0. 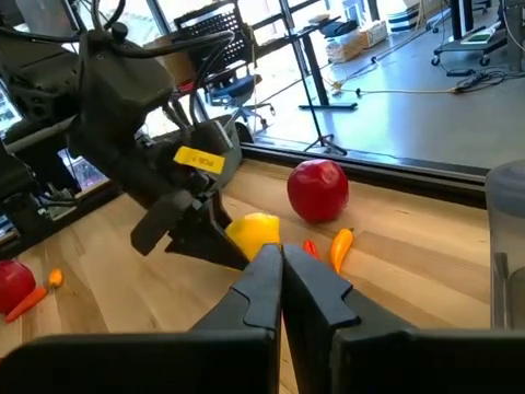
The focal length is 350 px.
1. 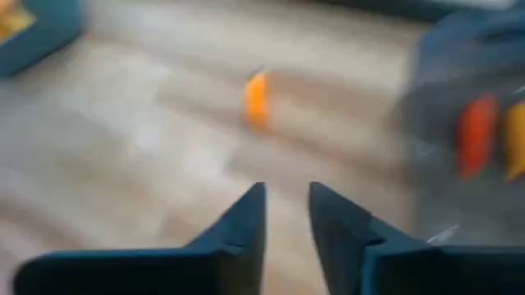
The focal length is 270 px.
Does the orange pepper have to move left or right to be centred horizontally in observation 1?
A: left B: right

A

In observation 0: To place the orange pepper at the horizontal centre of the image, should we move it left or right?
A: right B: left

B

